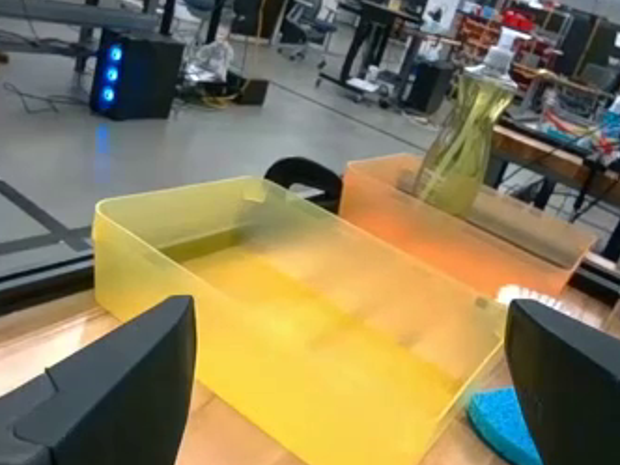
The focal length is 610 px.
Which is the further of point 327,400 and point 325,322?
point 325,322

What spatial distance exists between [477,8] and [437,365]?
4.742 metres

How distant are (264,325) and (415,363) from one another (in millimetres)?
180

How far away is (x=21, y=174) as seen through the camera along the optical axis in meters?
2.449

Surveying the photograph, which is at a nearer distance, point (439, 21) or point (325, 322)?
point (325, 322)

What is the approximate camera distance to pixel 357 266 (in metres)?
0.492

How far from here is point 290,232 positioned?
0.519 meters

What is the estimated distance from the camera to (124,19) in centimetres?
340.9

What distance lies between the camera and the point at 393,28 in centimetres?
473.1

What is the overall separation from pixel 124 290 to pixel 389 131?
4248 mm

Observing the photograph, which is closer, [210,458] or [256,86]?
[210,458]

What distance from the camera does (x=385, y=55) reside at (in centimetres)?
498.3

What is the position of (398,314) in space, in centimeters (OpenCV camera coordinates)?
(7.0, 6.5, 48.1)

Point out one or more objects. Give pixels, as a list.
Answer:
- yellow bin (266, 314)

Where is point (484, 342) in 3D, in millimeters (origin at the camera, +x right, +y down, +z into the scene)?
(129, 81, 447)

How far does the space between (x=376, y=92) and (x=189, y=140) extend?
2006mm

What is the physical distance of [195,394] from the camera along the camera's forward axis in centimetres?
35.1

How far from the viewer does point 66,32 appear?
385.5 centimetres
